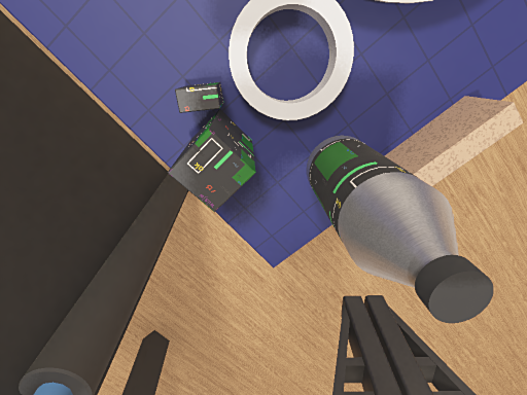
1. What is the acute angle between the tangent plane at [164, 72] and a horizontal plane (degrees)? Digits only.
0
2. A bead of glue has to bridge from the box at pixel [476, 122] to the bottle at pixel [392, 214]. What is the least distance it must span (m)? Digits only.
0.004
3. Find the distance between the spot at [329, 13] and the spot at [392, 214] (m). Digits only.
0.176
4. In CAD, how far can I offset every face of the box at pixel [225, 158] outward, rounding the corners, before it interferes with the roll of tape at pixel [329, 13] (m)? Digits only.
0.024
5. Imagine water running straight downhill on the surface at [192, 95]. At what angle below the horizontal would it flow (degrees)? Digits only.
0
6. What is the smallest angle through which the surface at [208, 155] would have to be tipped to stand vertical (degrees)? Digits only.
90
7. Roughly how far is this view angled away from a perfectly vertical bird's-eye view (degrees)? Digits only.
23
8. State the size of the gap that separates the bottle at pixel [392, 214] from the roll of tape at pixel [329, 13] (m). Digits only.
0.033
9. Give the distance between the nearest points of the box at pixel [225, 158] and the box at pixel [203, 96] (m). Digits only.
0.006
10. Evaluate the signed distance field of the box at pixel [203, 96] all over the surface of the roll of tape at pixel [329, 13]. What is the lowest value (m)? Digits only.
0.013
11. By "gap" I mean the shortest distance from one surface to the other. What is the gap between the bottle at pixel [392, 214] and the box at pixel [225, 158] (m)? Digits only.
0.061
